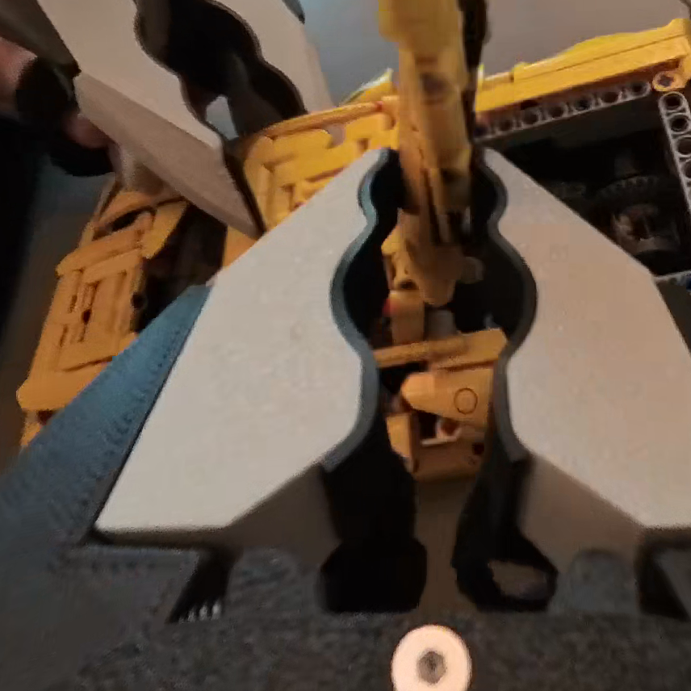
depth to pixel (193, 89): 25.2cm
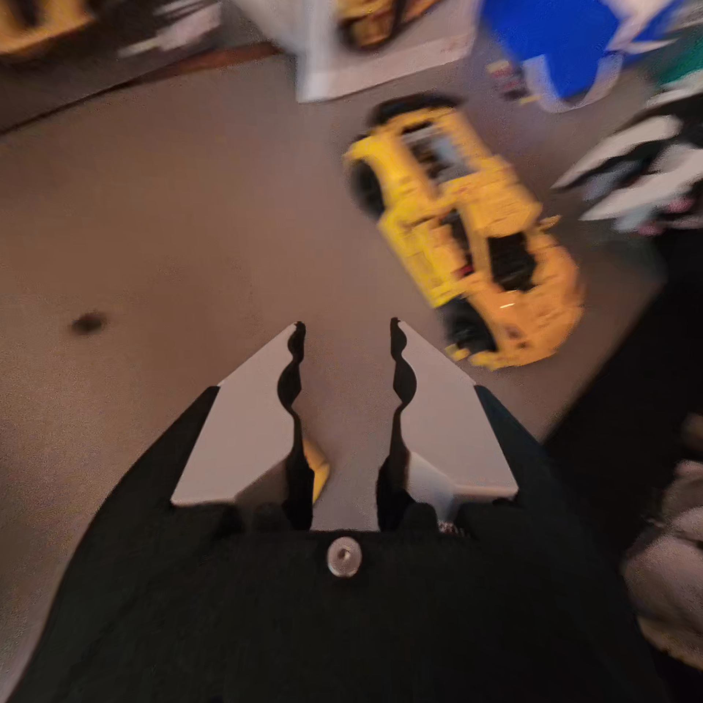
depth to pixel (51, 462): 18.3cm
